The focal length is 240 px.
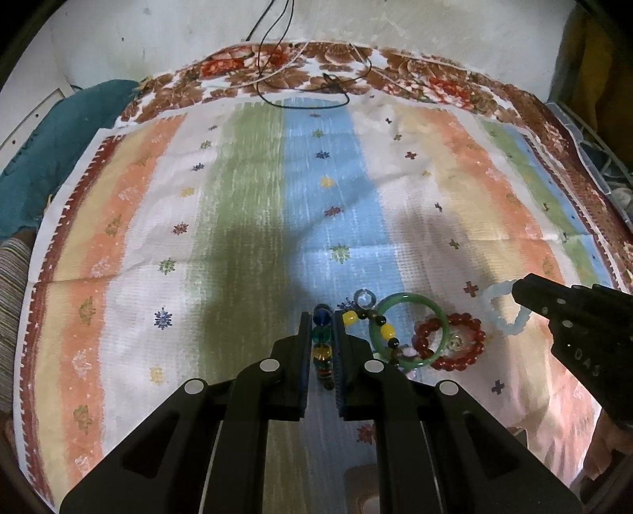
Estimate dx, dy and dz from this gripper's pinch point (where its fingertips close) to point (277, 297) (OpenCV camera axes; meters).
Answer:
(-0.041, 0.000, 0.096)

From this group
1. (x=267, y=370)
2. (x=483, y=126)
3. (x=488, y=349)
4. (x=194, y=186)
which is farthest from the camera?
(x=483, y=126)

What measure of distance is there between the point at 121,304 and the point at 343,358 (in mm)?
262

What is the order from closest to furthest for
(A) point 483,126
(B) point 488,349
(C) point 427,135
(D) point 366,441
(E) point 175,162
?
(D) point 366,441
(B) point 488,349
(E) point 175,162
(C) point 427,135
(A) point 483,126

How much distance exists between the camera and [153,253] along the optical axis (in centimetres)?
24.0

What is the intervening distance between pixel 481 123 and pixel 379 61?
343 mm

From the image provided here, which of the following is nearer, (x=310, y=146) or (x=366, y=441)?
(x=366, y=441)

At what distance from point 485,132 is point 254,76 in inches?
24.11

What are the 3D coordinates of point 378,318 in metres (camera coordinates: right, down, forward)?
(0.051, 0.051, 0.206)

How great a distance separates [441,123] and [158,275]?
1.940 feet

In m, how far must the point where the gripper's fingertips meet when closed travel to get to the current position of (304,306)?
0.094

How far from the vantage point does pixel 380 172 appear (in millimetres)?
321

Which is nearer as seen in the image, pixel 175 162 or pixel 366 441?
pixel 366 441

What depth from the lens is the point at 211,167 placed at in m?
0.316

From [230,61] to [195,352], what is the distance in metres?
0.777

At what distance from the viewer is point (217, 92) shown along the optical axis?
0.456m

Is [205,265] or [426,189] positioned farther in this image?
[426,189]

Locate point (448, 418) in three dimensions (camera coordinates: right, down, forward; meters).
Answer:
(0.034, 0.042, 0.049)

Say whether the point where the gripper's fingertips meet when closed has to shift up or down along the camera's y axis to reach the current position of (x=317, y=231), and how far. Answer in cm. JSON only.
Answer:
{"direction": "up", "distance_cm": 6.7}

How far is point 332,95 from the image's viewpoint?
18.06 inches

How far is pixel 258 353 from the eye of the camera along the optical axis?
0.651 feet

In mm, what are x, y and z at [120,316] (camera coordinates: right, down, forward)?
(-222, 62, 195)

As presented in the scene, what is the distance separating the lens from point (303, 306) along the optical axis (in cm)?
22.3

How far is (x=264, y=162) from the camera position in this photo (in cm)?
32.3

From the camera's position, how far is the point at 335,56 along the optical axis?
53.2cm

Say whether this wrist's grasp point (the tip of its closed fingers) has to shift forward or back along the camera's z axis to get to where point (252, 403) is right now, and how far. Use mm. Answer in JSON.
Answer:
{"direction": "back", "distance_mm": 73}

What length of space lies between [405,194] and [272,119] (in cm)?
28.1
